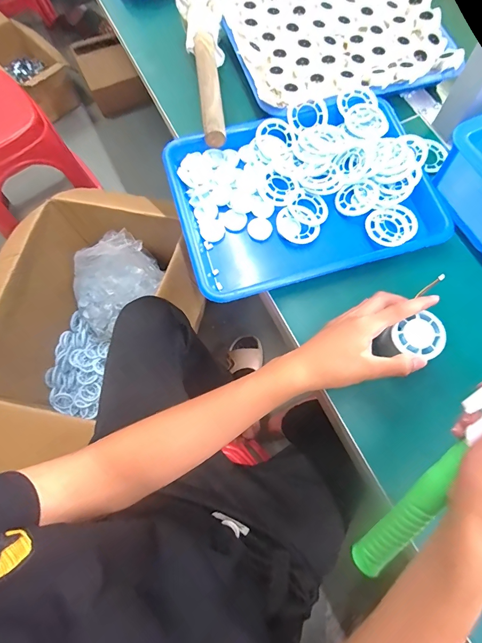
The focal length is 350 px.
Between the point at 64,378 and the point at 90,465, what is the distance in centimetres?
82.2

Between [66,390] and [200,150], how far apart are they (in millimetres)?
844

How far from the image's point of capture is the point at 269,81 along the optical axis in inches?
20.48

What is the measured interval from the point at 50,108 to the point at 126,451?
1543mm

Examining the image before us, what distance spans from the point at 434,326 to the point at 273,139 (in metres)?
0.335

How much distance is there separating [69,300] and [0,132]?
0.468 meters

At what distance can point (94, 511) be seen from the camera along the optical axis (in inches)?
13.27

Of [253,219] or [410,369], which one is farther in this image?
[253,219]

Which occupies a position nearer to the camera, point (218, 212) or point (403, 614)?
point (403, 614)

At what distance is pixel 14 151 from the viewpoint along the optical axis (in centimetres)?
92.9

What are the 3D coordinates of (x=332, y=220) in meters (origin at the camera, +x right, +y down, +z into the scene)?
(0.123, -0.135, 0.465)

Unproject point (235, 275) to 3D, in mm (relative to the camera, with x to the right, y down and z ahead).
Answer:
(-6, -58, 450)

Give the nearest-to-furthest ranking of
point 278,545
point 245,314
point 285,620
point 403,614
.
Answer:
point 403,614
point 285,620
point 278,545
point 245,314

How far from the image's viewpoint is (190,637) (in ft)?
0.818

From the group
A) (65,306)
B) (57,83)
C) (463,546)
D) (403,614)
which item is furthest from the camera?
(57,83)

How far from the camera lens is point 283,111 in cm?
49.9

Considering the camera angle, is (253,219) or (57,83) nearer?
(253,219)

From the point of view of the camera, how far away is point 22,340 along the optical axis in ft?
2.924

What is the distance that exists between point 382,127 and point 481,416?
41.9cm

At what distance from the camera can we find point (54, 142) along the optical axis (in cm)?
100.8

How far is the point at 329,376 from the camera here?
355 millimetres

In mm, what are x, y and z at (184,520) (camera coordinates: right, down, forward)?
(-69, 247, 432)

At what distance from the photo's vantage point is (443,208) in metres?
0.441
